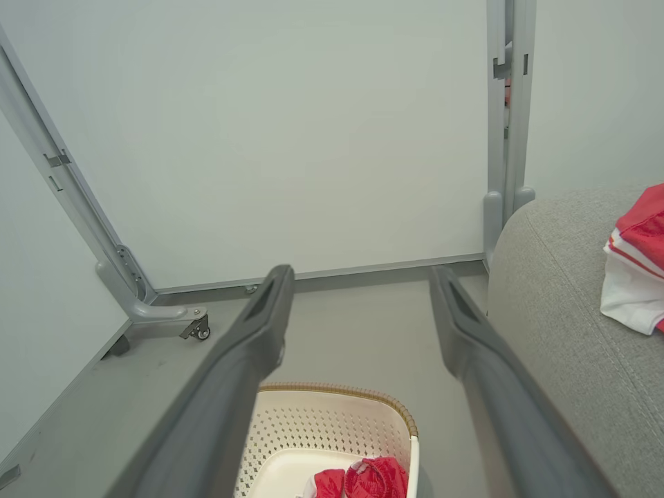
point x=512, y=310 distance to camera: 40.3 centimeters
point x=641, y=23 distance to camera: 52.6 centimeters
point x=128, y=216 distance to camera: 89.3 centimeters
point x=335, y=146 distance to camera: 72.5 centimeters
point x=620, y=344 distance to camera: 24.5 centimeters
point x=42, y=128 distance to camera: 77.6 centimeters
